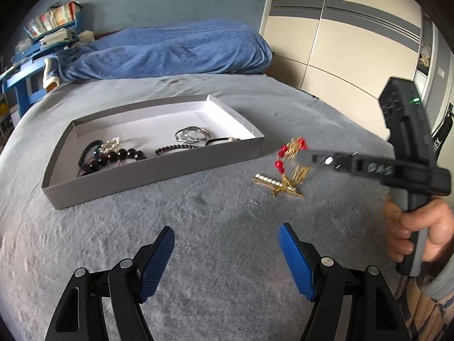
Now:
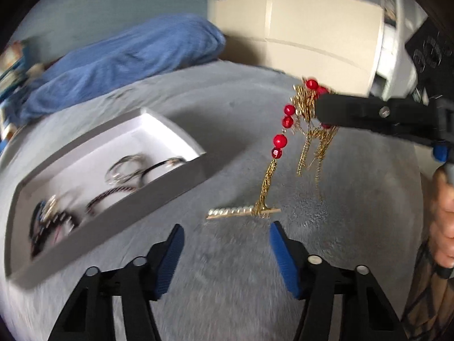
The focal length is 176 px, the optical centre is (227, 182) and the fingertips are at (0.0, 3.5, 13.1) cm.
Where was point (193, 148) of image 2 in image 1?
[252, 132]
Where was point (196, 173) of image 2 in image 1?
[253, 150]
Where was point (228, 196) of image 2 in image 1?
[273, 171]
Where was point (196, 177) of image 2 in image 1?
[253, 153]
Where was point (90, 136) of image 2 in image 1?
[154, 104]
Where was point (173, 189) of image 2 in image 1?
[237, 154]
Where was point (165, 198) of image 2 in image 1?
[227, 161]
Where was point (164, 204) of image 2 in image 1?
[225, 164]
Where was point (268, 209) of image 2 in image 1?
[295, 192]
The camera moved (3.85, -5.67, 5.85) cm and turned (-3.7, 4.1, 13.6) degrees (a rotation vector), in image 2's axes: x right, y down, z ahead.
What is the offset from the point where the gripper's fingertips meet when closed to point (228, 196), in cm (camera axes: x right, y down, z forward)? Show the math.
In image 1: (273, 171)
Lens distortion: small
Corrected for the turn = (273, 171) rotated by (3.7, -4.1, -13.6) degrees = (255, 151)
Disparity in y = 151 - 196 = -45 px
Pixels from centre = 151 - 182 = -31 px
Depth = (focal length · move down - pixels from centre · move ahead) / disparity = (176 · (-5.67) - (-31) · 5.85) / (-45) = (-997.92 - (-181.35)) / (-45) = -816.57 / (-45) = 18.1 cm
Right of the camera = (x - centre x) · depth / focal length = (228 - 227) · 18.1 / 176 = 0.1 cm
Down from the camera = (y - centre y) · depth / focal length = (196 - 182) · 18.1 / 176 = 1.4 cm
Offset = (right, down, depth) - fingertips = (0.1, 1.4, 18.1) - (0.0, 3.5, 13.1) = (0.1, -2.1, 5.0) cm
Between the fingers? no
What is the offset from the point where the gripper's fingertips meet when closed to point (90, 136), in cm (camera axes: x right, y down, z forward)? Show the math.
In image 1: (154, 104)
Lens distortion: too large to triangulate
Depth by eye ≈ 21.7 cm
Right of the camera ≈ -22.7 cm
Down from the camera ≈ -7.7 cm
Offset = (right, down, depth) - fingertips = (-22.7, -7.7, 21.7) - (0.0, 3.5, 13.1) = (-22.7, -11.2, 8.6) cm
Between the fingers? no
